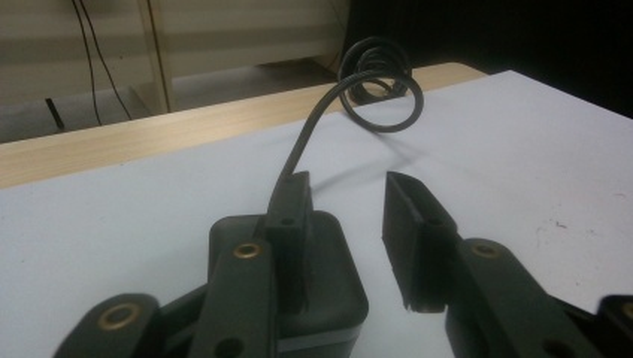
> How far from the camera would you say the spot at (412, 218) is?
Somewhere near 7.9 centimetres.
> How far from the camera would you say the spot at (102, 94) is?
Somewhere near 130.8 centimetres.
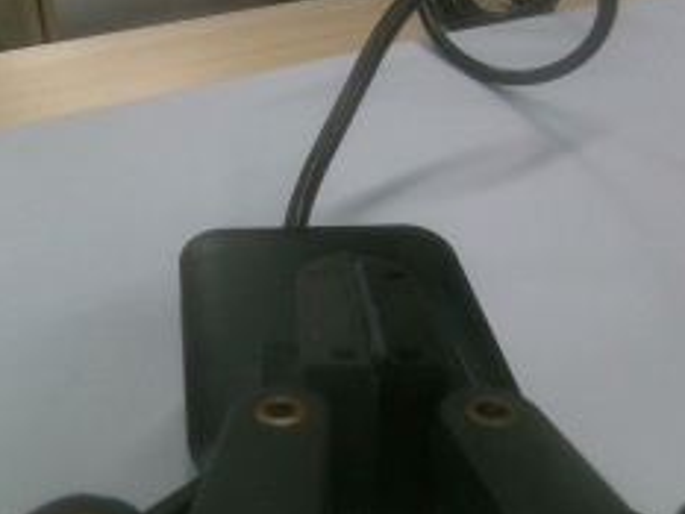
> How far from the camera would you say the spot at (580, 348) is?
Somewhere near 20.5 centimetres.
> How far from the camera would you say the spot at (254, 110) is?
Somewhere near 26.9 centimetres.
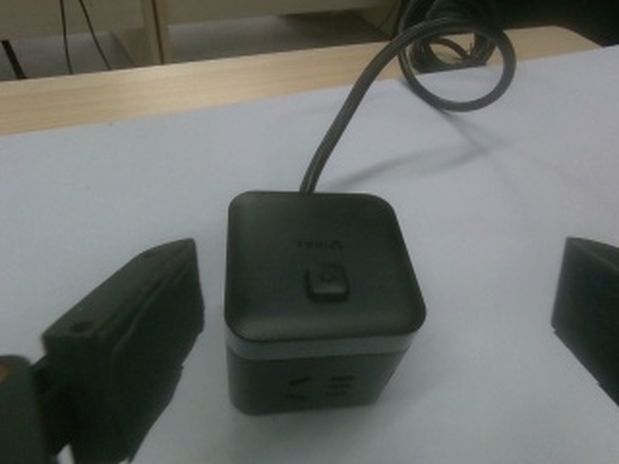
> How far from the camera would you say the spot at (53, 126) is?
Somewhere near 28.2 centimetres.
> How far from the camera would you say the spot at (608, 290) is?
Somewhere near 7.5 centimetres.
